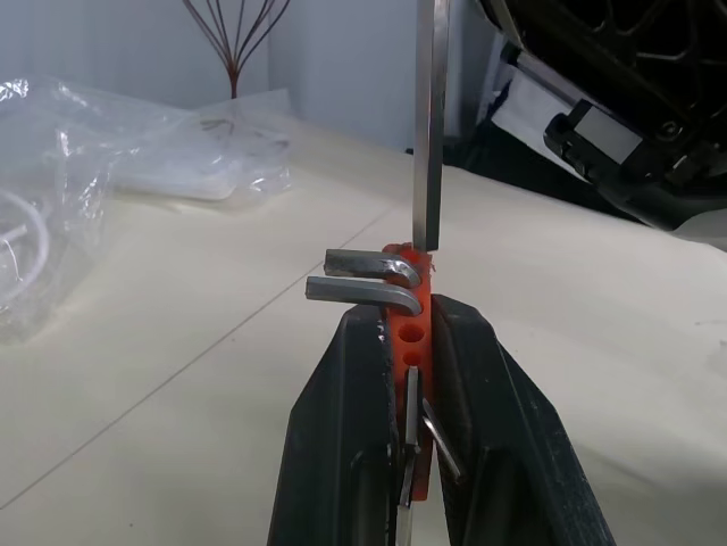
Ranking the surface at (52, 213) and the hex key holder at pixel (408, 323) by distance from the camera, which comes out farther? surface at (52, 213)
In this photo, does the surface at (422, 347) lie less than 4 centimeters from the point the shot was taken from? no
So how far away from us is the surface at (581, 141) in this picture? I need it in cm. 10.7
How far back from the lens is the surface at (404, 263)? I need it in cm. 8.7
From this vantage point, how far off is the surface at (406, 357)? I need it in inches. 3.1
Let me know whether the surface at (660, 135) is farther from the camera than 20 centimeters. no
